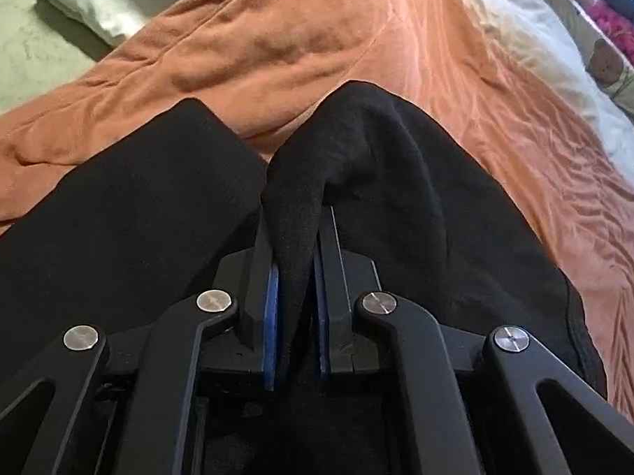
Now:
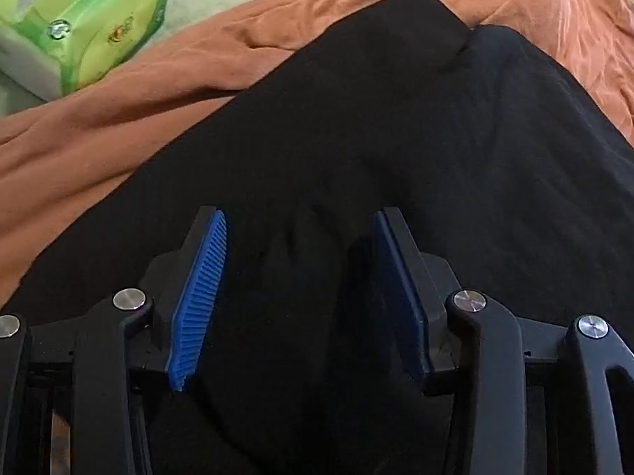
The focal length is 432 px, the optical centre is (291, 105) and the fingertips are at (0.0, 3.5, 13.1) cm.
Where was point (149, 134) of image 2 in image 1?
out of view
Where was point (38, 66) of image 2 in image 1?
out of view
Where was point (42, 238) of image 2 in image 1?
out of view
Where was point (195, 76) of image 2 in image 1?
out of view
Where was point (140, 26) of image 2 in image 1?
out of view
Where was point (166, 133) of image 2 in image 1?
out of view
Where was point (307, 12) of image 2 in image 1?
[86, 117]
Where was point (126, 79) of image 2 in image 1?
out of view
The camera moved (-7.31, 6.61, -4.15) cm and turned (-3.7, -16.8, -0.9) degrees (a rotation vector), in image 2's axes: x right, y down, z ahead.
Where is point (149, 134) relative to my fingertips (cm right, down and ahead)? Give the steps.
Match in image 1: out of view, so can't triangulate
Estimated depth ~ 26.5 cm
Right of the camera ~ -9.0 cm
Down from the camera ~ 1.8 cm
From the fingertips = (right, down, depth) - fingertips = (-9.0, 1.8, 26.5) - (0.0, 3.5, 13.1) = (-9.0, -1.7, 13.4) cm
Between the fingers? no
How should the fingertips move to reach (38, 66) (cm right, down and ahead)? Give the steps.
Match in image 1: out of view, so can't triangulate
Estimated depth ~ 24.0 cm
Right of the camera ~ -16.1 cm
Down from the camera ~ -2.5 cm
From the fingertips = (right, down, depth) - fingertips = (-16.1, -2.5, 24.0) - (0.0, 3.5, 13.1) = (-16.1, -6.0, 10.9) cm
Between the fingers? no
